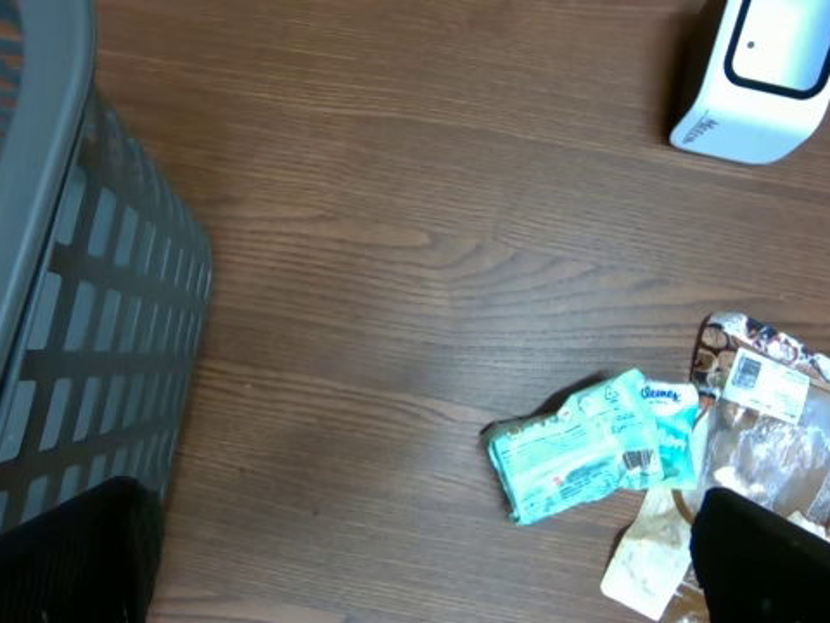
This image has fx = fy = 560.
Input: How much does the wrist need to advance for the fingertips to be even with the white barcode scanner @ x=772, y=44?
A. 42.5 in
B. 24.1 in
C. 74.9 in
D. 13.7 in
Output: D
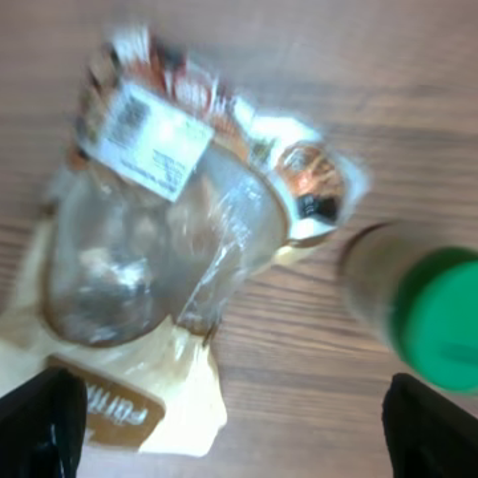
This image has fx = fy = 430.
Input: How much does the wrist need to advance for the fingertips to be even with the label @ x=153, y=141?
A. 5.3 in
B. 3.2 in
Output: A
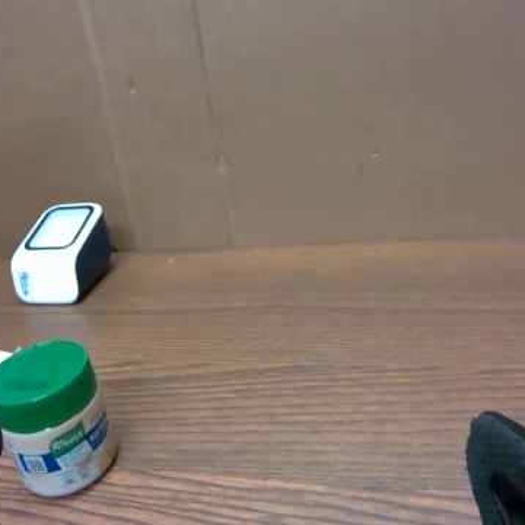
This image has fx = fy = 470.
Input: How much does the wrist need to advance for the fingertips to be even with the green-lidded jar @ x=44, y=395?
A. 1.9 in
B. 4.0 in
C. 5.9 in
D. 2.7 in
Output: C
